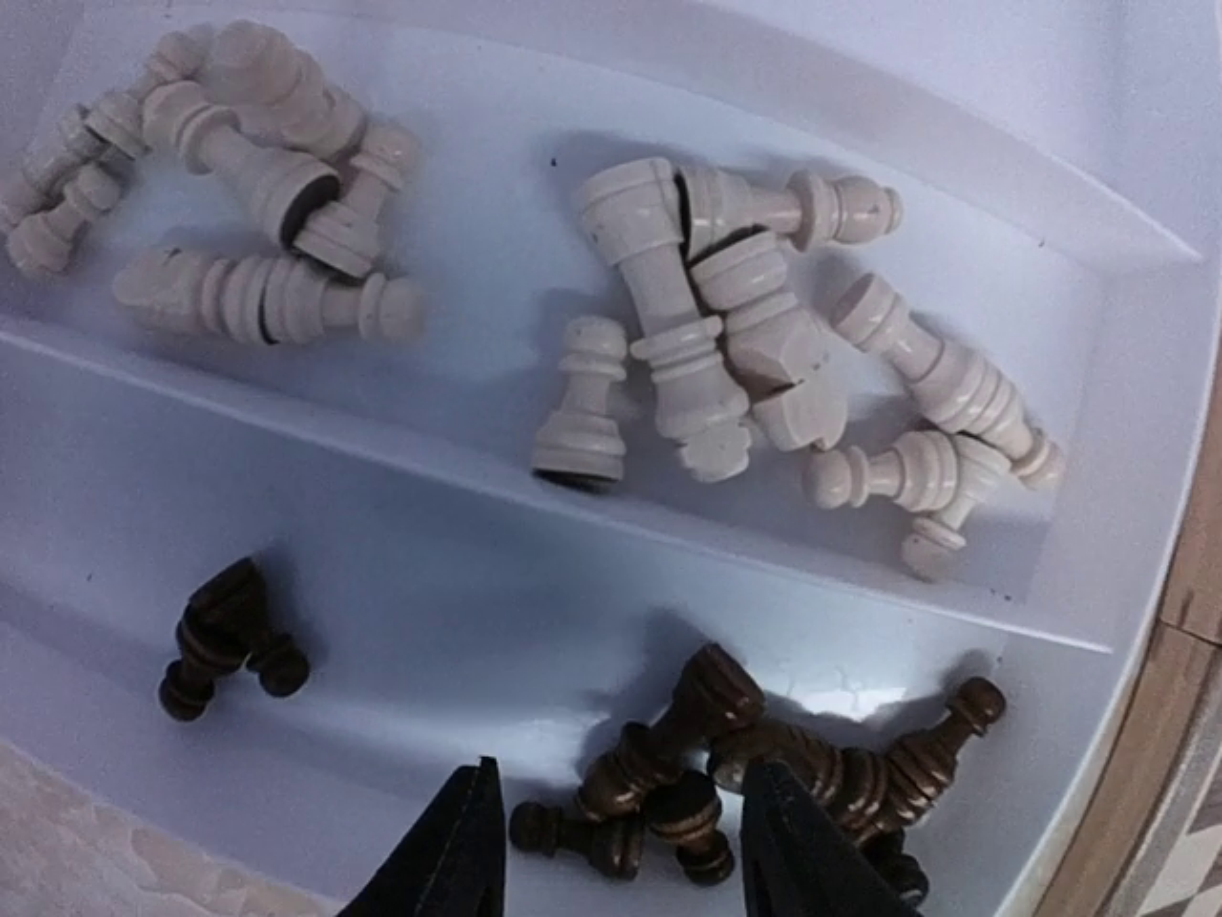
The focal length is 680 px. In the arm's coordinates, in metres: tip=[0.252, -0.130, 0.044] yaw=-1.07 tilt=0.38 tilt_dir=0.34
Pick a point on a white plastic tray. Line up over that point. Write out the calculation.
White plastic tray: pixel (485, 610)
Where the gripper would land: (608, 700)
Offset right in the picture ≈ -0.023 m
Offset up in the picture ≈ 0.020 m
Picture right, in the arm's axes = (cos(yaw), sin(yaw)) = (cos(-1.07), sin(-1.07)) = (0.480, -0.877)
Picture up, in the arm's axes = (-sin(yaw), cos(yaw)) = (0.877, 0.480)
Move = offset right × picture right + offset up × picture up = -0.023 × (0.480, -0.877) + 0.020 × (0.877, 0.480) = (0.007, 0.030) m
Target = tip + move = (0.252, -0.130) + (0.007, 0.030) = (0.259, -0.100) m
Distance to move = √(0.007² + 0.030²) = 0.031 m
Lined up to begin with (within 0.02 m)? 0.031 ≥ 0.02, so no
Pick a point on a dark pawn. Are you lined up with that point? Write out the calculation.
Dark pawn: pixel (680, 810)
Where the gripper would land: (608, 700)
Offset right in the picture ≈ 0.012 m
Offset up in the picture ≈ -0.018 m
Picture right, in the arm's axes = (cos(yaw), sin(yaw)) = (cos(-1.07), sin(-1.07)) = (0.480, -0.877)
Picture up, in the arm's axes = (-sin(yaw), cos(yaw)) = (0.877, 0.480)
Move = offset right × picture right + offset up × picture up = 0.012 × (0.480, -0.877) + (-0.018) × (0.877, 0.480) = (-0.010, -0.019) m
Target = tip + move = (0.252, -0.130) + (-0.010, -0.019) = (0.242, -0.149) m
Distance to move = √((-0.010)² + (-0.019)²) = 0.021 m
Lined up (within 0.02 m)? 0.021 ≥ 0.02, so no
